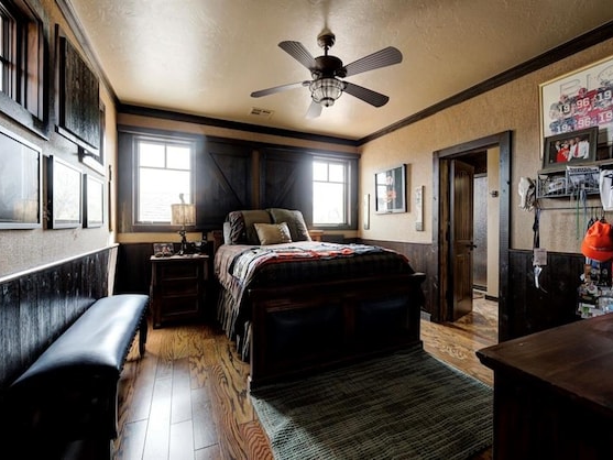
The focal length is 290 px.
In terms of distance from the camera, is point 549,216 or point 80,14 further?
point 549,216

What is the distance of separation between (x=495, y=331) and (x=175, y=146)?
469cm

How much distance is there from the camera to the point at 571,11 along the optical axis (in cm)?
203

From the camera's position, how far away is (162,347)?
9.52ft

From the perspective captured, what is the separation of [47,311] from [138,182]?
2660 millimetres

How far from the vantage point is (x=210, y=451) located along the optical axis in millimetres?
1550

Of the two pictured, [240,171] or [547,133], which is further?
[240,171]

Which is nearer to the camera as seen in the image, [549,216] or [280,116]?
[549,216]

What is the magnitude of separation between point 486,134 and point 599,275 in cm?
164

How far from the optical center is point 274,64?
2.77 meters

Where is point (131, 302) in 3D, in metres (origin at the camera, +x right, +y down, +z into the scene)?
(-1.39, 0.57, 2.35)

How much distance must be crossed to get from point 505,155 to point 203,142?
373 centimetres

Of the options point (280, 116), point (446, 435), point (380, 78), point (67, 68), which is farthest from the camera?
point (280, 116)

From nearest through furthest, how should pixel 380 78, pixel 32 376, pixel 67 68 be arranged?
1. pixel 32 376
2. pixel 67 68
3. pixel 380 78

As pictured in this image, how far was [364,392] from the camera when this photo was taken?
2069 mm

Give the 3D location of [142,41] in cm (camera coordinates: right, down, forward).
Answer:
(-136, -156, 245)

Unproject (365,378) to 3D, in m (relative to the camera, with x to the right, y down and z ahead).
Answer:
(0.46, 1.15, 2.26)

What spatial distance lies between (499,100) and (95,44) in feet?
12.4

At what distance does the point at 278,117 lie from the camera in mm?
4175

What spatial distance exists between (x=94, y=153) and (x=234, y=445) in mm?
2466

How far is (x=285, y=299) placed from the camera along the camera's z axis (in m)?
2.22

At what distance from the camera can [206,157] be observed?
166 inches

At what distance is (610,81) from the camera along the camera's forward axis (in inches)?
84.5
